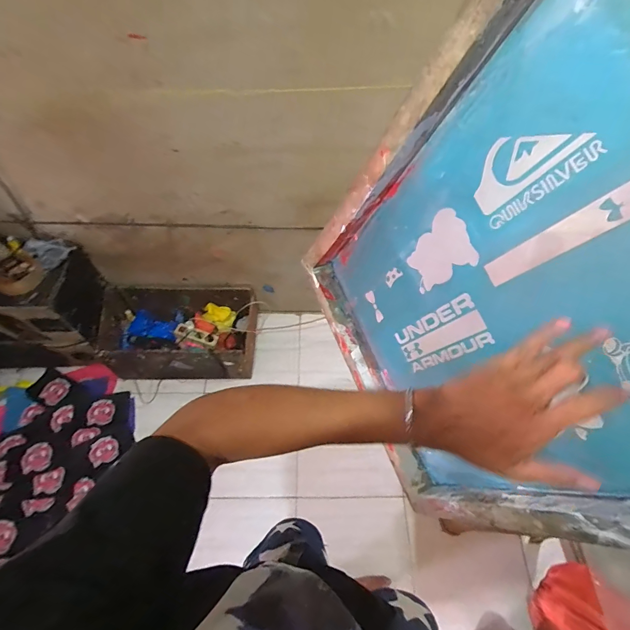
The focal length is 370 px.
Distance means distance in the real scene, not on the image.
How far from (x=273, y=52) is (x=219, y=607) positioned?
1008 mm

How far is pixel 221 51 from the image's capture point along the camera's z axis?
32.91 inches

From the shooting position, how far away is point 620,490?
337mm

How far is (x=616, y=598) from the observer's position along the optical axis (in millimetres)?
686

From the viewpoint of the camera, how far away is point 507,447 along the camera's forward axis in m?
0.303

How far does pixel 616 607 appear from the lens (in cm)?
68.3

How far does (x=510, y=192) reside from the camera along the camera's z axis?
35.0cm

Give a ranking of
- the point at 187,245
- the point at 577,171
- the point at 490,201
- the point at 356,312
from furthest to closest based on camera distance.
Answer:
the point at 187,245, the point at 356,312, the point at 490,201, the point at 577,171

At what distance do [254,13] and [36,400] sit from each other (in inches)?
55.32

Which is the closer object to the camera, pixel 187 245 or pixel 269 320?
pixel 187 245

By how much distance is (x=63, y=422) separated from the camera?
1.360m

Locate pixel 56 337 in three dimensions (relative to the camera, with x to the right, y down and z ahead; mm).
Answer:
(-889, 77, 1277)

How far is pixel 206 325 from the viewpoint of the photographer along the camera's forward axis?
1467mm

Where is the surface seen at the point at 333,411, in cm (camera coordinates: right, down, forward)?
(1.8, 9.4, 35.9)

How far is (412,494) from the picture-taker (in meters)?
0.573

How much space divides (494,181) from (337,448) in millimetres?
1135

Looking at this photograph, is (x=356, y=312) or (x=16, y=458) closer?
(x=356, y=312)

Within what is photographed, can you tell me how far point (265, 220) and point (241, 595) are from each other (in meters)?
1.095

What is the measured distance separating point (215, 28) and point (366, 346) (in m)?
0.756

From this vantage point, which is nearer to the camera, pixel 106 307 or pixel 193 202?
pixel 193 202

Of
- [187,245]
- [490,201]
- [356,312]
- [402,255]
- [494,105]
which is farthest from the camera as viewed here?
[187,245]

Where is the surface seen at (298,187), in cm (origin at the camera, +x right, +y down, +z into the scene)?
(-5.3, -40.2, 116.9)

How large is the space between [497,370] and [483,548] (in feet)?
3.984
